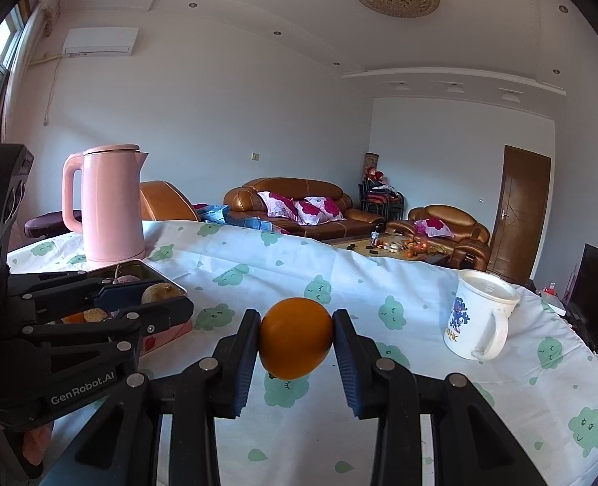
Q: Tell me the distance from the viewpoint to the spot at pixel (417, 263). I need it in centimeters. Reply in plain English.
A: From the lens, the spot at pixel (417, 263) is about 40.3 cm away.
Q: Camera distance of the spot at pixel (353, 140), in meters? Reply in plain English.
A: Along the camera's viewing axis, the spot at pixel (353, 140) is 4.121 m out.
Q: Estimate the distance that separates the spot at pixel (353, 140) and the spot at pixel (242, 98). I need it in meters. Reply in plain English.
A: The distance from the spot at pixel (353, 140) to the spot at pixel (242, 98) is 2.272 m.
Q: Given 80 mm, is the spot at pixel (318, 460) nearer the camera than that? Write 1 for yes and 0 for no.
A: 0
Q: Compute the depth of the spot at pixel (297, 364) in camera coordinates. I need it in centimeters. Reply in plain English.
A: The spot at pixel (297, 364) appears at a camera distance of 9.9 cm.
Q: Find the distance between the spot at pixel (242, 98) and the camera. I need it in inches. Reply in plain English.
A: Relative to the camera, the spot at pixel (242, 98) sits at a depth of 101.1 in.
